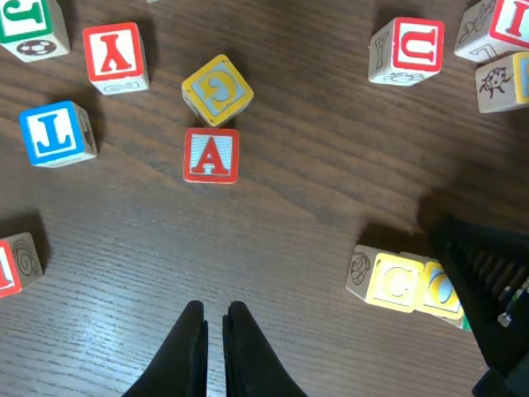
### Would it be a mistake to describe the red-lettered cube seen at (114, 46) as being to the right of the yellow-topped cube seen at (216, 90) in this photo?
Yes.

### Splitting the picture with one vertical line so the yellow-topped cube seen at (216, 90) and the red-lettered cube seen at (114, 46) land on different sides, which side gets the yellow-topped cube seen at (216, 90): right or left?
Right.

